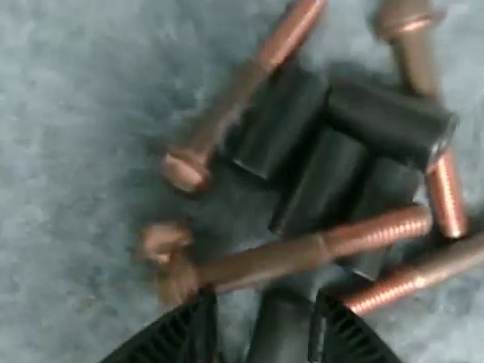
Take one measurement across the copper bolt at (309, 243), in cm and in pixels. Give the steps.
Real size ~ 8.1 cm
Endpoints: (158, 284), (428, 212)
Size in pixels = sqrt((428 - 158)**2 + (284 - 212)**2) = 279 px
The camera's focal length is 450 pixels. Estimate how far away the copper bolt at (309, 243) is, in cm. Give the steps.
Distance = focal length * real size / size in pixels = 450 * 8.1 / 279 = 13.1 cm
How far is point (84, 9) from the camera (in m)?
0.144
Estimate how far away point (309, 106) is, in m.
0.134
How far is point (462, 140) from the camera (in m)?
0.143
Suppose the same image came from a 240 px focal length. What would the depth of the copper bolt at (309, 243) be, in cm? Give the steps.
Distance = focal length * real size / size in pixels = 240 * 8.1 / 279 = 7.0 cm
